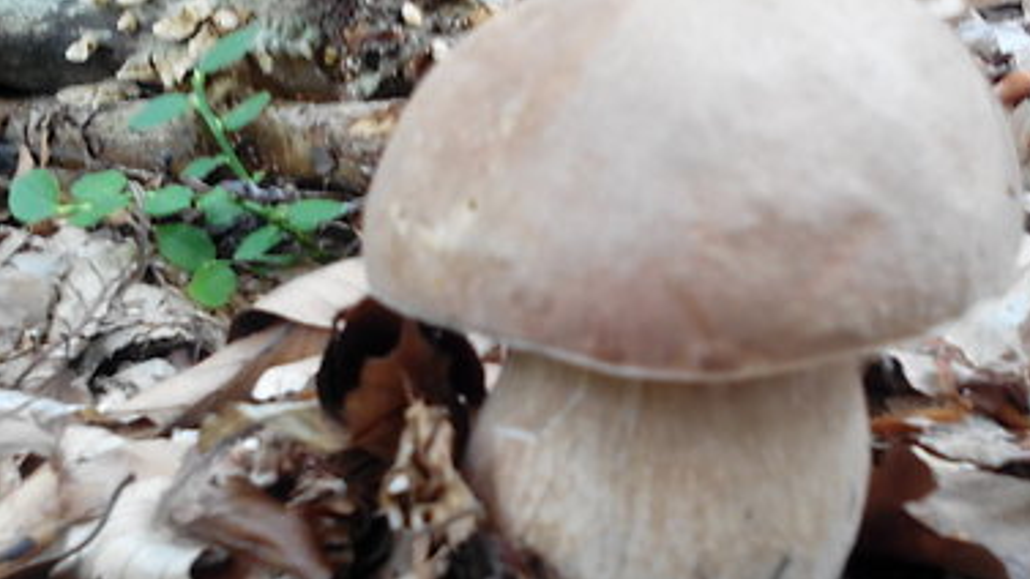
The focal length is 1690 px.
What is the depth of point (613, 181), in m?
0.233
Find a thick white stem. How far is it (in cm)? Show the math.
Position in the image: (678, 490)
Opposite edges: (468, 462), (861, 506)
Apparent size = sqrt((861 - 468)**2 + (506 - 462)**2) = 395 px
Real size ~ 6.5 cm
Depth = focal length * real size / apparent size = 1690 * 6.5 / 395 = 27.8 cm
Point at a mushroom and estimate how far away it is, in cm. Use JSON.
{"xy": [692, 260], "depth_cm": 23.0}
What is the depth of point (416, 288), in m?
0.250
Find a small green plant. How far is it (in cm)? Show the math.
Position in the image: (200, 195)
Opposite edges: (9, 184), (348, 208)
Apparent size = sqrt((348 - 9)**2 + (208 - 184)**2) = 340 px
Real size ~ 9.6 cm
Depth = focal length * real size / apparent size = 1690 * 9.6 / 340 = 47.7 cm
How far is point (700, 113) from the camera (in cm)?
23.5
